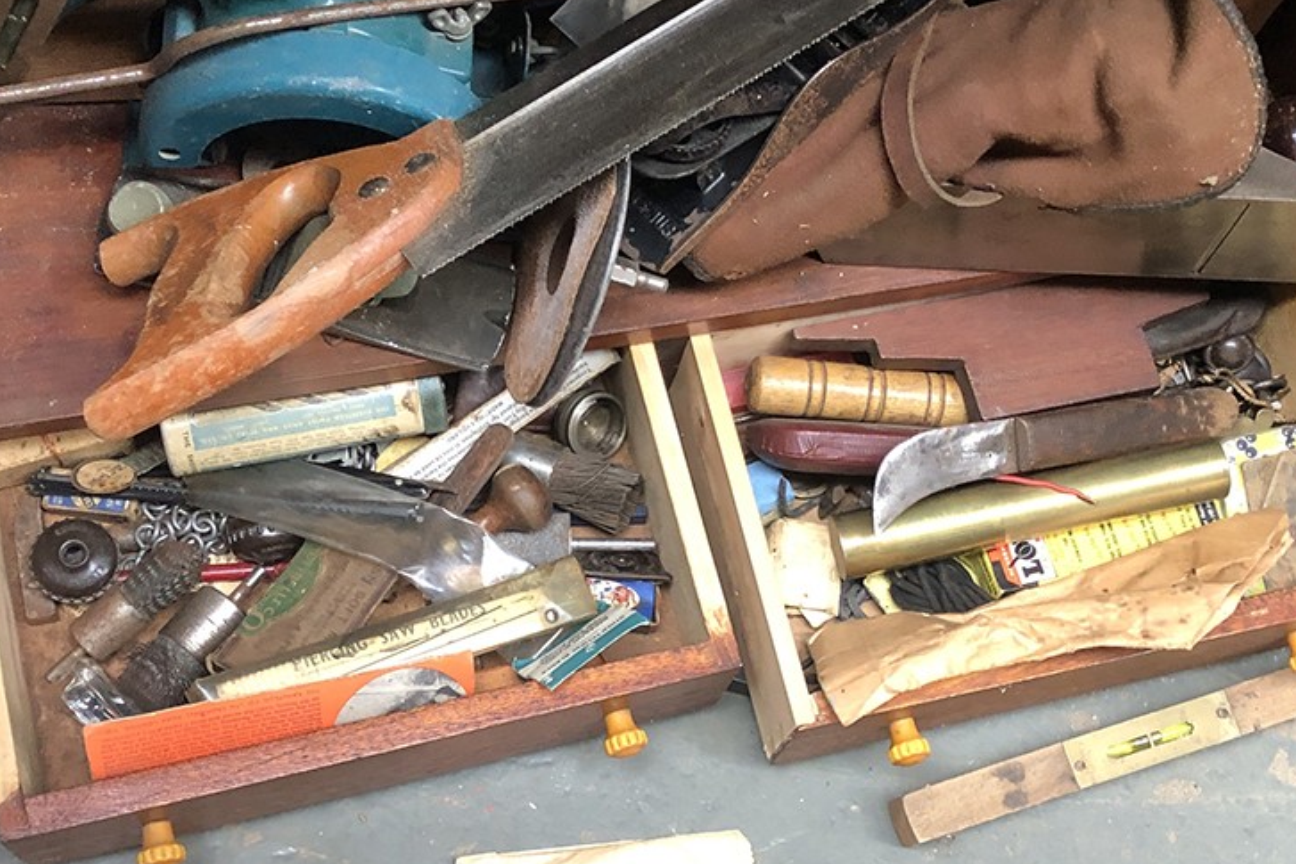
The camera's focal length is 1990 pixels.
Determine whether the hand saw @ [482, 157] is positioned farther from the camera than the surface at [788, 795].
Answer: No
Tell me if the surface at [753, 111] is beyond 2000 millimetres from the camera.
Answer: No
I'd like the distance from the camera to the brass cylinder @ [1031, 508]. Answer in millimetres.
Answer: 962 millimetres
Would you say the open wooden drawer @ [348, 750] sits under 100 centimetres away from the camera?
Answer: Yes
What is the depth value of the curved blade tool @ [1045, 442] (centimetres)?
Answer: 95.8 centimetres
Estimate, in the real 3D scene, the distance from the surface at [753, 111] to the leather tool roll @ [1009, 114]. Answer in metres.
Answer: 0.110 metres
